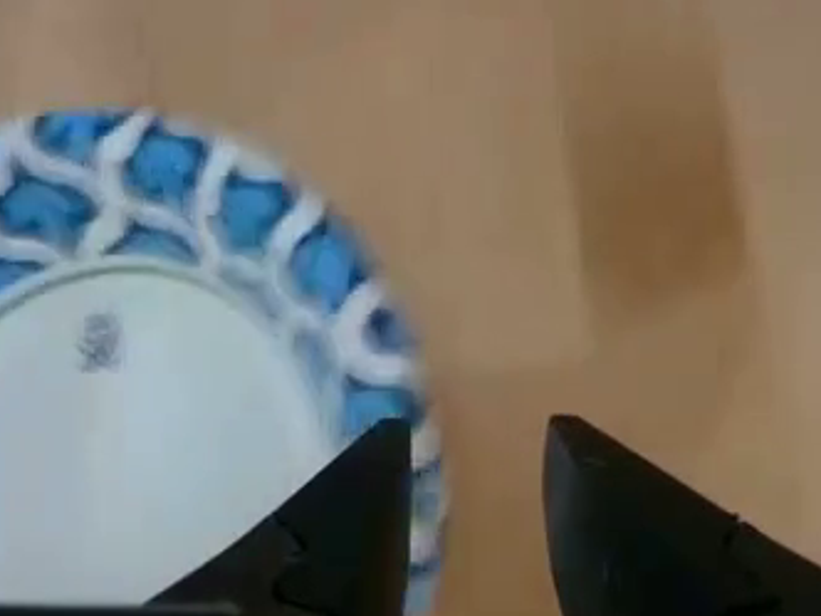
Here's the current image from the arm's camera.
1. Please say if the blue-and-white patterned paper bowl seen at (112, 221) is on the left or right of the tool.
Left, no doubt.
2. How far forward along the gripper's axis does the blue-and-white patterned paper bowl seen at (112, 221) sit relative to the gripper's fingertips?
Looks like 0.113 meters.
